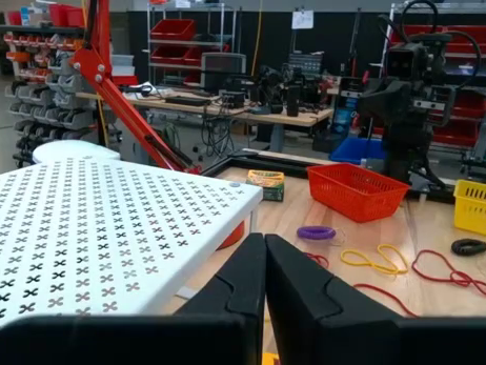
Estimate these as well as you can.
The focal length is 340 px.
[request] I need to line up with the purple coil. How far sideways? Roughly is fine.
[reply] right: 4 inches
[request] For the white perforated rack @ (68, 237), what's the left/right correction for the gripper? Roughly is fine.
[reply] left: 4 inches
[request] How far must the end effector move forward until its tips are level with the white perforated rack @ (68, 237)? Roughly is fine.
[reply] 4 inches
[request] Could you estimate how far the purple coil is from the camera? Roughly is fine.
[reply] 20 inches
